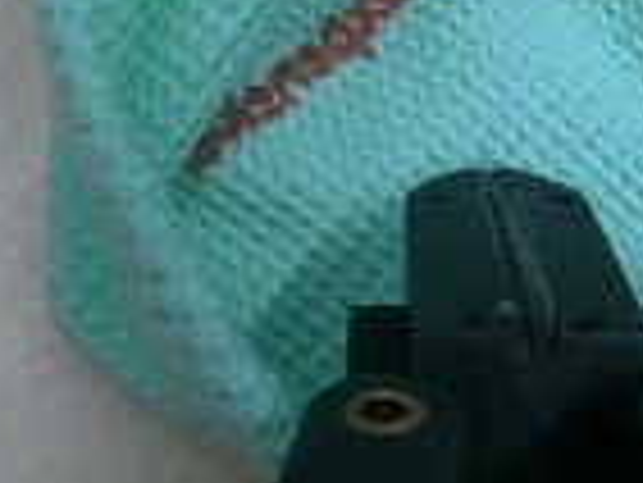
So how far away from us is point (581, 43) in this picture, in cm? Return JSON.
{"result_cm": 12.2}
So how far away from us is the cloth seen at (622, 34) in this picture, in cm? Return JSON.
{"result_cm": 12.4}
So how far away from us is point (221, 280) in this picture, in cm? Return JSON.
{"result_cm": 9.6}
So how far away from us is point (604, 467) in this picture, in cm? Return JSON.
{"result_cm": 7.5}
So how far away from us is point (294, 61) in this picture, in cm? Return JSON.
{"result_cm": 10.1}
